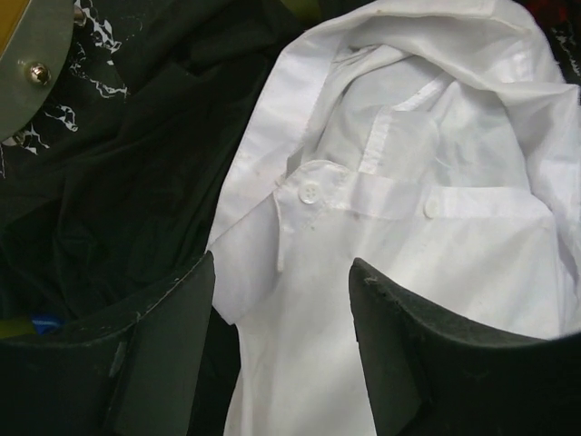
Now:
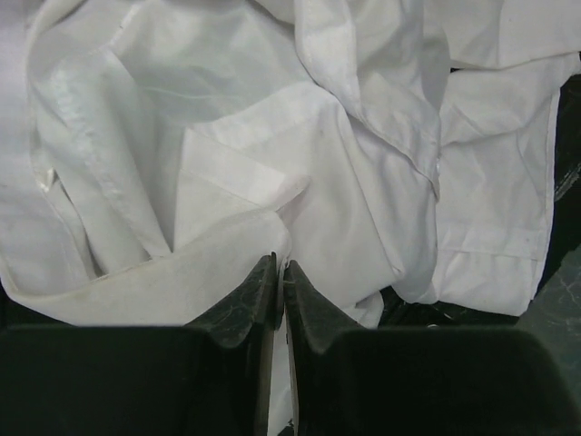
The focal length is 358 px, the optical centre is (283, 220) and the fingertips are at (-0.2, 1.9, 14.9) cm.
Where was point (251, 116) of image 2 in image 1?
[478, 196]
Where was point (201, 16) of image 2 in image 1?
[476, 111]
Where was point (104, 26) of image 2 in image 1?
[407, 88]
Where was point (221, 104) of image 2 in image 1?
[453, 177]
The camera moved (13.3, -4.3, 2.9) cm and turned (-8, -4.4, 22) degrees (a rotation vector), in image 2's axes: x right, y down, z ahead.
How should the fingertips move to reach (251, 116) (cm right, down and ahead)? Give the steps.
Same point in image 1: (478, 196)
Lens distortion: small
Without the rotation = (478, 196) rotated by (8, 4.4, -22) degrees = (487, 60)
Shift in x = 487 − 251 = 236 px
Pixels from centre = 487 − 283 = 204 px
Depth = (focal length × move right − pixels from centre × move ahead) / shift = (358 × 13.3 − 204 × 2.9) / 236 = (4761.4 − 591.6) / 236 = 4169.8 / 236 = 17.7 cm
Right of the camera = (x − centre x) × depth / focal length = (251 − 283) × 17.7 / 358 = -1.6 cm
Down from the camera = (y − centre y) × depth / focal length = (116 − 220) × 17.7 / 358 = -5.1 cm
From the fingertips = (right, down, depth) − fingertips = (-1.6, -5.1, 17.7) − (-0.2, 1.9, 14.9) = (-1.4, -7.0, 2.8) cm
Would the fingertips close on that exact spot? no
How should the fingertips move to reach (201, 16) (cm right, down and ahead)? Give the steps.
Same point in image 1: (476, 111)
Lens distortion: small
Without the rotation = (476, 111) rotated by (8, 4.4, -22) degrees = (455, -31)
Shift in x = 455 − 201 = 254 px
Pixels from centre = 455 − 283 = 172 px
Depth = (focal length × move right − pixels from centre × move ahead) / shift = (358 × 13.3 − 172 × 2.9) / 254 = (4761.4 − 498.8) / 254 = 4262.6 / 254 = 16.8 cm
Right of the camera = (x − centre x) × depth / focal length = (201 − 283) × 16.8 / 358 = -3.8 cm
Down from the camera = (y − centre y) × depth / focal length = (16 − 220) × 16.8 / 358 = -9.6 cm
From the fingertips = (right, down, depth) − fingertips = (-3.8, -9.6, 16.8) − (-0.2, 1.9, 14.9) = (-3.6, -11.5, 1.9) cm
Would the fingertips close on that exact spot? no
